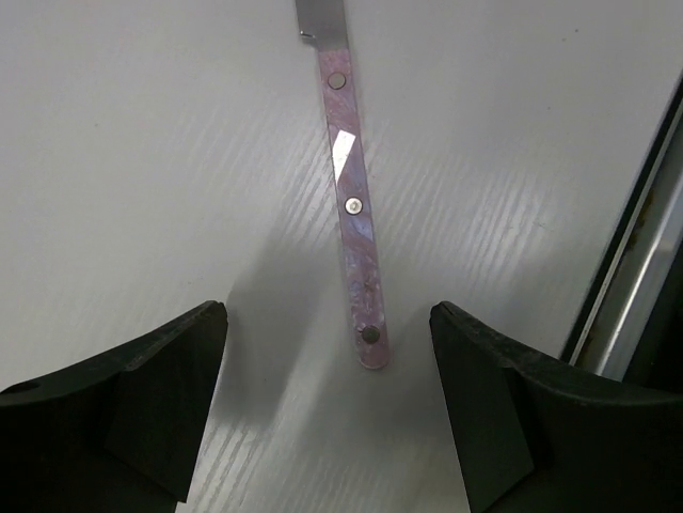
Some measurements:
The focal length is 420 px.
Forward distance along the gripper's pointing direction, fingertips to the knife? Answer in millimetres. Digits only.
80

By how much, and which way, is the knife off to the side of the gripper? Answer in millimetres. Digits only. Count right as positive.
-2

